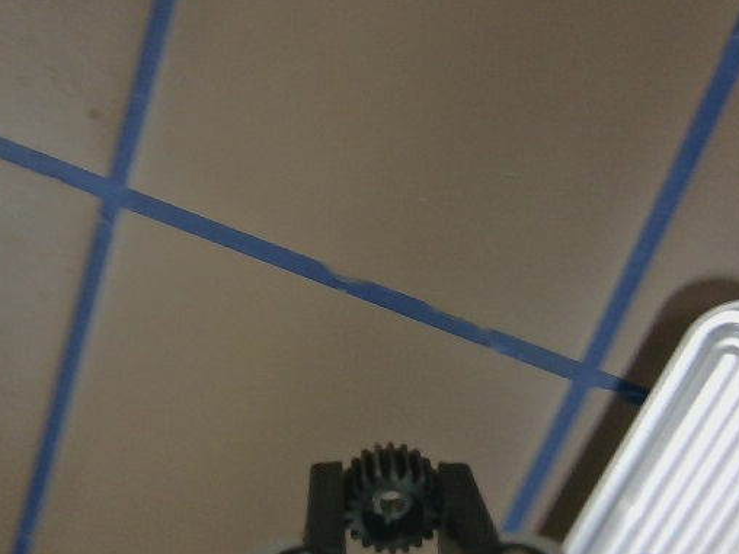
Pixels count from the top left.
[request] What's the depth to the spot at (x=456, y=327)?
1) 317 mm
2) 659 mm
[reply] 1
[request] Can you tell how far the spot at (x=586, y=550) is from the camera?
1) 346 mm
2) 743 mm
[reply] 1
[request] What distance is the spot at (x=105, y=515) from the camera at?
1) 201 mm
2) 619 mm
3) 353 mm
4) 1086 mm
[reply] 3
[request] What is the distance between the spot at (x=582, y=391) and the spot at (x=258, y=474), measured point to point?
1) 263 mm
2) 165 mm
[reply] 2
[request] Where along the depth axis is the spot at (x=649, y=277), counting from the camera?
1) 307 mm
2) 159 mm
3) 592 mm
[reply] 1
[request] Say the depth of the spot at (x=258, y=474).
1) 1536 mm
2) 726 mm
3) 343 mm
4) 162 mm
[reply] 3
